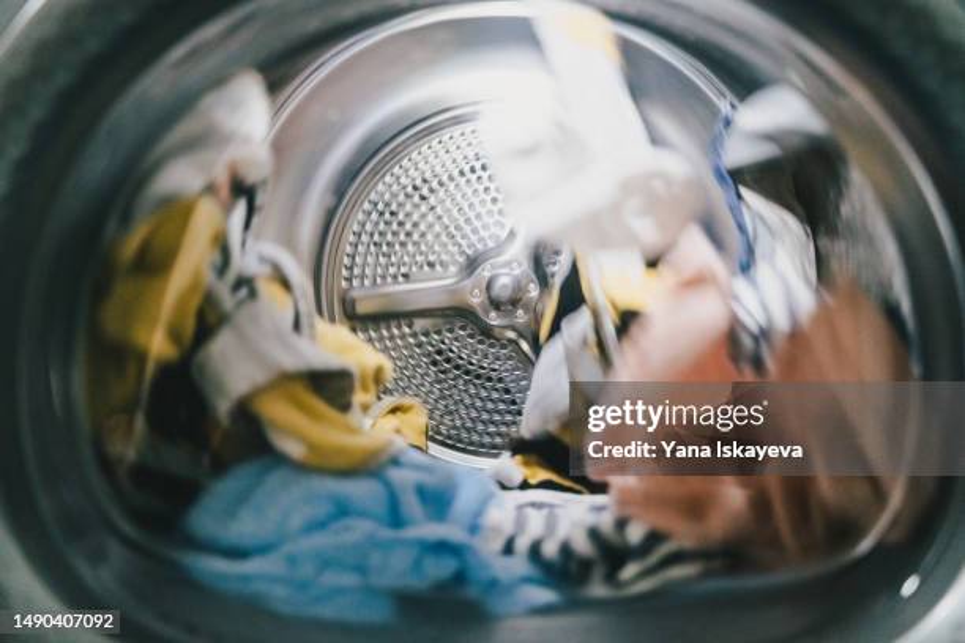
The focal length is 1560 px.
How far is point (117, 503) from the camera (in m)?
1.162
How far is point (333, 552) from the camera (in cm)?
118.6
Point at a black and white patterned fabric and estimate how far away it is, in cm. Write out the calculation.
Location: (588, 544)
Opposite edges: (484, 516), (718, 566)
Size in pixels = √((718 - 484)² + (566 - 516)²) = 239 px
Physical size ≈ 18.8 cm
Depth = focal length · physical size / size in pixels = 1560 · 18.8 / 239 = 122.7 cm
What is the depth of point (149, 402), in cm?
118.2
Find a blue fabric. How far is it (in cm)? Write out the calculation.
Location: (353, 541)
Opposite edges: (183, 528), (549, 579)
Size in pixels = √((549 - 183)² + (579 - 528)²) = 370 px
Physical size ≈ 28.3 cm
Depth = focal length · physical size / size in pixels = 1560 · 28.3 / 370 = 119.3 cm
